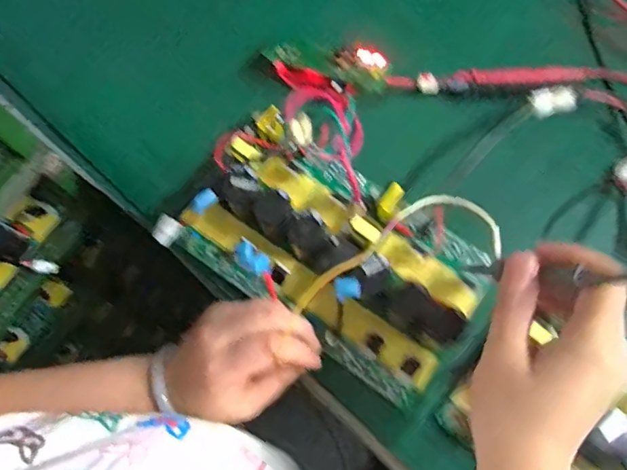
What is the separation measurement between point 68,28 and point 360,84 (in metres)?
0.304

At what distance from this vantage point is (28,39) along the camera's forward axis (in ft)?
1.695

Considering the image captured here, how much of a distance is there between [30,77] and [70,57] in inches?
1.74

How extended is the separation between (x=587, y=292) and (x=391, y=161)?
22.0cm

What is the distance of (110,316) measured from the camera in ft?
2.521

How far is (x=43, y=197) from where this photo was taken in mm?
537

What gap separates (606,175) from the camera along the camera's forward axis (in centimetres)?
43.8

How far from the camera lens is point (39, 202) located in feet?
1.779

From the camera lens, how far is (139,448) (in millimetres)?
284

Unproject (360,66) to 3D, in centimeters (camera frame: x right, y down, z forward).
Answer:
(4.1, -14.7, 45.4)

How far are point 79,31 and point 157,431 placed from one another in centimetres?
41.4

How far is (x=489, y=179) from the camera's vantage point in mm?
447

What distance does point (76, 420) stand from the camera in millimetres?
294

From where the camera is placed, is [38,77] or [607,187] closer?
[607,187]

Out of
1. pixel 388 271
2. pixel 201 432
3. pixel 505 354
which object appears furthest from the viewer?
pixel 388 271

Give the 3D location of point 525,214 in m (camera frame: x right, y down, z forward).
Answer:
(0.176, -0.017, 0.431)

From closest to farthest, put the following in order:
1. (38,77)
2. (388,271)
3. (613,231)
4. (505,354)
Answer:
(505,354) → (388,271) → (613,231) → (38,77)

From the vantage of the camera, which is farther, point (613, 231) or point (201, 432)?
point (613, 231)

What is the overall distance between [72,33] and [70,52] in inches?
0.74

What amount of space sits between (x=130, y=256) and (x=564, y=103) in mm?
598

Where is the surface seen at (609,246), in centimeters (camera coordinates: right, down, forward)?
(23.2, 0.9, 40.7)

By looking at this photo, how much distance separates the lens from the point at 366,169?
447mm

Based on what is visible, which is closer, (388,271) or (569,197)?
(388,271)
